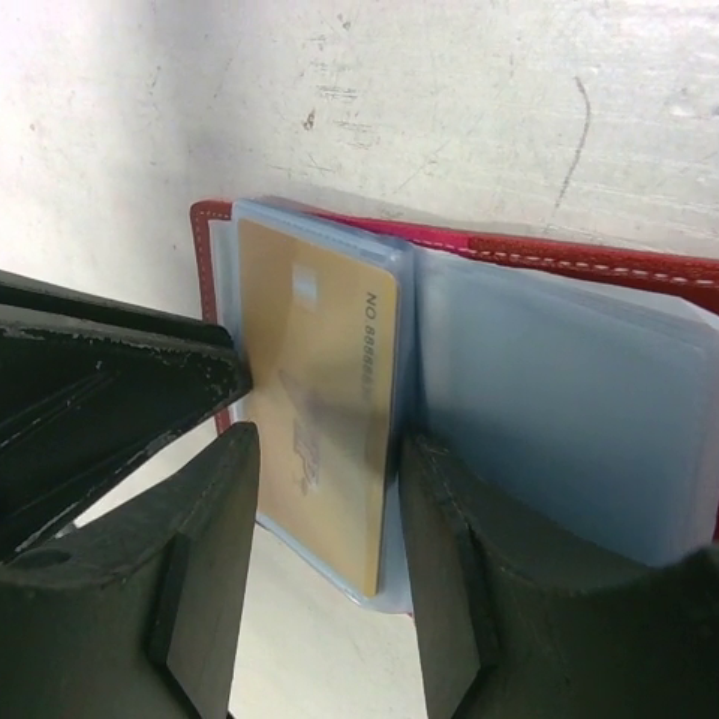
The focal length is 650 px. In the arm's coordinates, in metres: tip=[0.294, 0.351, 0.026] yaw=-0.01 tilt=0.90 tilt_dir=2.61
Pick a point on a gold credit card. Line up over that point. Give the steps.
Gold credit card: pixel (316, 295)
Going straight down, the gripper lands at: (348, 427)
Offset right in the picture ≈ -0.013 m
Offset up in the picture ≈ 0.029 m
Picture right, in the arm's axes = (cos(yaw), sin(yaw)) = (cos(-0.01), sin(-0.01)) = (1.000, -0.010)
Picture up, in the arm's axes = (-sin(yaw), cos(yaw)) = (0.010, 1.000)
Move = offset right · picture right + offset up · picture up = -0.013 · (1.000, -0.010) + 0.029 · (0.010, 1.000) = (-0.013, 0.029) m
Goal = tip + move = (0.294, 0.351) + (-0.013, 0.029) = (0.281, 0.380) m
Distance to move = √((-0.013)² + 0.029²) = 0.032 m
Lined up to begin with (within 0.02 m)? 0.032 ≥ 0.02, so no
